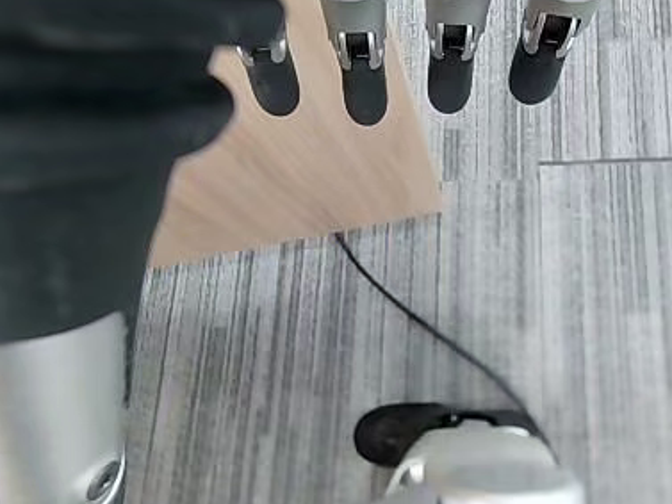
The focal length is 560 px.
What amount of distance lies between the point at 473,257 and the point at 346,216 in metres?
0.151

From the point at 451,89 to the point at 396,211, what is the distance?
436mm

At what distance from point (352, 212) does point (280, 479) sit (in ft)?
0.987

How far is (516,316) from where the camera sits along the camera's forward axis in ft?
2.018

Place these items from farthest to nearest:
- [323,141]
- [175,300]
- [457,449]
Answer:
[175,300] > [323,141] > [457,449]

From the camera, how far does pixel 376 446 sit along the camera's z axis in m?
0.593

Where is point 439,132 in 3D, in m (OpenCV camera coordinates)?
(0.124, -0.145, 0.676)

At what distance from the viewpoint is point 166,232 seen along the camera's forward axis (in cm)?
60.9

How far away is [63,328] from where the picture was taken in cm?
6.1

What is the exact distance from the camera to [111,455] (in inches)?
3.54

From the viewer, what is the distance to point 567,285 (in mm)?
612

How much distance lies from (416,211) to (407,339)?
0.144 m

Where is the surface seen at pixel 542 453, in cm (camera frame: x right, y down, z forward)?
(12.2, 11.9, 33.9)

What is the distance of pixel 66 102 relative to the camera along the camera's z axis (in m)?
0.046

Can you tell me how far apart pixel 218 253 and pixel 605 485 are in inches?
19.17

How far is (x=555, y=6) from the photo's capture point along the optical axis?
13.3cm

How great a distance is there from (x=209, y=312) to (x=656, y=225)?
514mm

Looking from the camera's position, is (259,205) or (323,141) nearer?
(323,141)

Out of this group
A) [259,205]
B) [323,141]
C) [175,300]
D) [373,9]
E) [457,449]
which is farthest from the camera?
[175,300]

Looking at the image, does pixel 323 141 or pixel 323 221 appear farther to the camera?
pixel 323 221

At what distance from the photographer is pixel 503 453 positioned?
1.106 feet

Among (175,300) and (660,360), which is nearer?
(660,360)

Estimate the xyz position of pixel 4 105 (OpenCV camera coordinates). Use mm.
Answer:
(-26, -11, 44)
